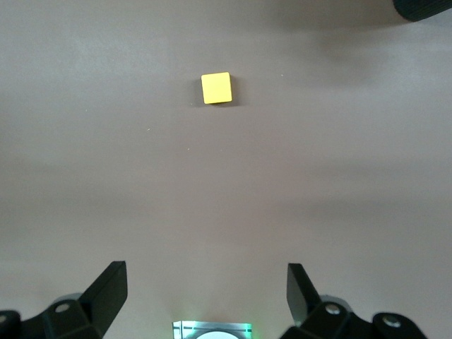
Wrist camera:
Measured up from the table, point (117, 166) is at 0.00 m.
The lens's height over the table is 0.55 m.
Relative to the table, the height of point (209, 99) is 0.05 m.
